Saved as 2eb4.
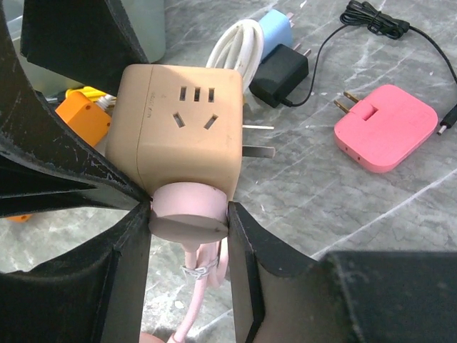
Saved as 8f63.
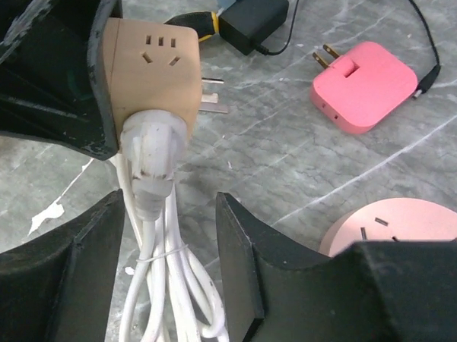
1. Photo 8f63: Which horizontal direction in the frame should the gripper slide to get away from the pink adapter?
left
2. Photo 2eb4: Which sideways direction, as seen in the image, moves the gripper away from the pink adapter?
left
